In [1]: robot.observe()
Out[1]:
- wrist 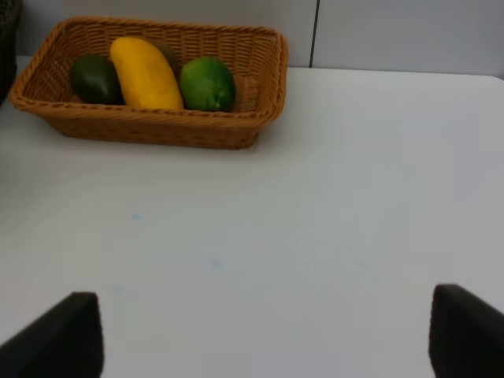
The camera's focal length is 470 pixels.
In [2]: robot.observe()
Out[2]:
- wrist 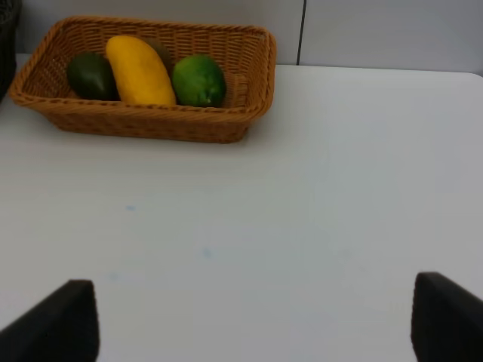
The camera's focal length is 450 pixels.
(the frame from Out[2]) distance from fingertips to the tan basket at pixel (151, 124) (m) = 0.418
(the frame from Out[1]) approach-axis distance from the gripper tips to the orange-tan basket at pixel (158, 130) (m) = 0.402
